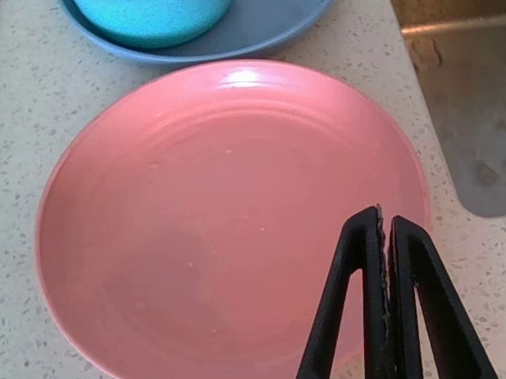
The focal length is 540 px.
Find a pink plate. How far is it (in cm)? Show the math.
Location: (211, 180)
Endpoints: (97, 365), (334, 79)
Span in the image = √((334 - 97)² + (365 - 79)²) = 371 px
Real span ≈ 20.4 cm
Depth = focal length × real span / span in the image = 540 × 20.4 / 371 = 29.7 cm
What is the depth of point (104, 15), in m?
0.323
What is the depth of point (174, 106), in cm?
32.2
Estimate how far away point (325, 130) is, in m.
0.323
